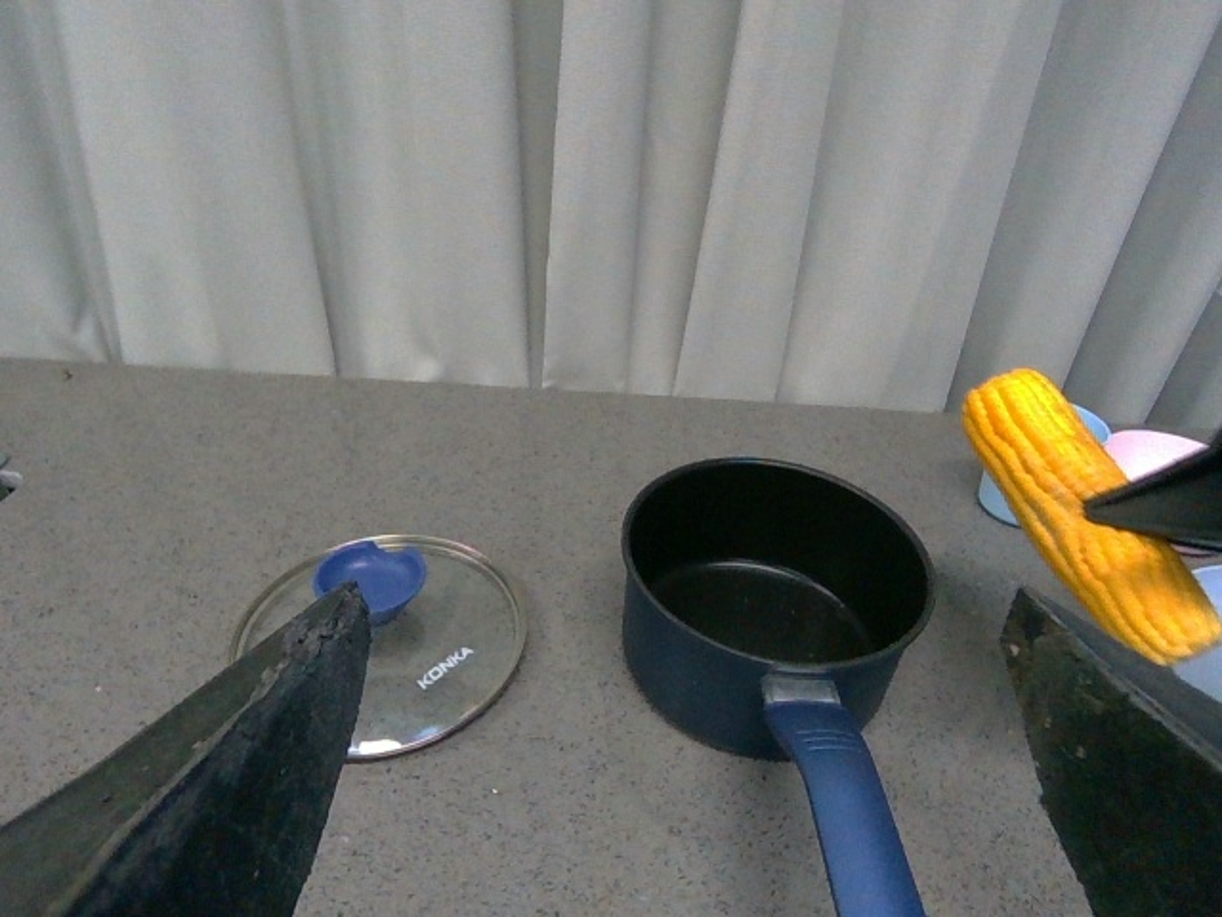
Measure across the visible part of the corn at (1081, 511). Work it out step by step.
Actual span ≈ 13.8 cm
Endpoints: (992, 379), (1180, 658)
Span in pixels = √((1180 − 992)² + (658 − 379)²) = 336 px
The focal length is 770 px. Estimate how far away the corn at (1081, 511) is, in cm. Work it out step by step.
Depth = focal length × actual span / span in pixels = 770 × 13.8 / 336 = 31.6 cm
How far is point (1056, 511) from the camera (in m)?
0.320
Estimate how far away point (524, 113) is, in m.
0.606
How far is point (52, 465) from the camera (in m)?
0.587
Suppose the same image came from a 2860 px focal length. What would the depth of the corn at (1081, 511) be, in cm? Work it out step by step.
Depth = focal length × actual span / span in pixels = 2860 × 13.8 / 336 = 117.5 cm
